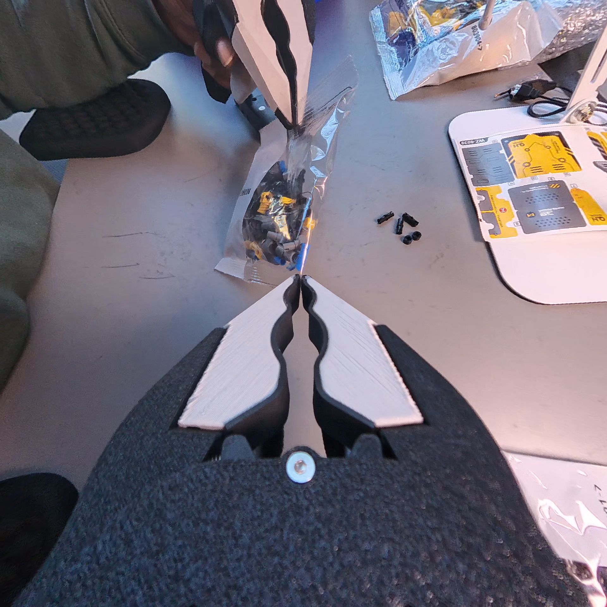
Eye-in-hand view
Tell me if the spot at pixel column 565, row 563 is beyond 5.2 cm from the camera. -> yes
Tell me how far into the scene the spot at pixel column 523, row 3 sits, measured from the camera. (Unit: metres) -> Roughly 0.267 m from the viewpoint.
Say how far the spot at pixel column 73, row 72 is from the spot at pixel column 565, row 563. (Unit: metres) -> Roughly 0.553 m in a straight line.
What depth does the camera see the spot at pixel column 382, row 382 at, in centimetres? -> 7.5 cm.
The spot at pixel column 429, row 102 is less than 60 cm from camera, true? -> yes
